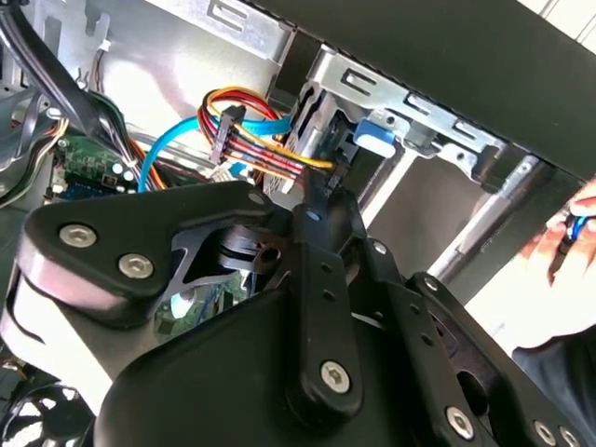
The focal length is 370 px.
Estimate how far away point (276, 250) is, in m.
0.118
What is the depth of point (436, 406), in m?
0.068
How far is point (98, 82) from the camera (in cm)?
27.4
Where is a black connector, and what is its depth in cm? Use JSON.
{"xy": [233, 116], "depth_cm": 14.7}
